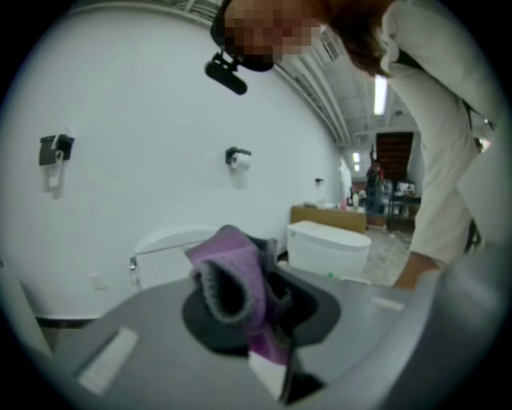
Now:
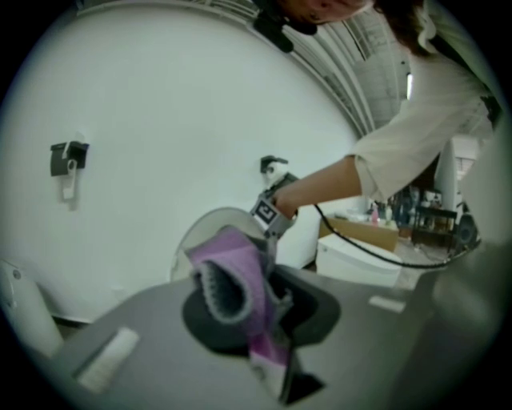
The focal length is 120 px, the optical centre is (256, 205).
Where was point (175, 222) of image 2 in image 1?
[146, 207]
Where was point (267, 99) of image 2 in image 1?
[233, 98]
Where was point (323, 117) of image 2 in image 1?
[291, 115]
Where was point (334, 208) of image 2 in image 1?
[303, 198]
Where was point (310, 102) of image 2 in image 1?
[278, 101]
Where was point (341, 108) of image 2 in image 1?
[312, 107]
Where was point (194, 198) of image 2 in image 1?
[163, 185]
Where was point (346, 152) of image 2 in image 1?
[316, 147]
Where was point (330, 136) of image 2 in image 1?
[298, 132]
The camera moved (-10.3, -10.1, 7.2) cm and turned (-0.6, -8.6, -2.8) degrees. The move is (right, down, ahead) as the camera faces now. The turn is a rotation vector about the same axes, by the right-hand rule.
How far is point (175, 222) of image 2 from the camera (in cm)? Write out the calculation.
In image 1: (146, 207)
Lens distortion: too large to triangulate
Depth by eye ~ 50.1 cm
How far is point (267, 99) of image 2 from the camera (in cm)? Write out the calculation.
In image 1: (233, 98)
Lens distortion: too large to triangulate
Depth by eye ~ 71.3 cm
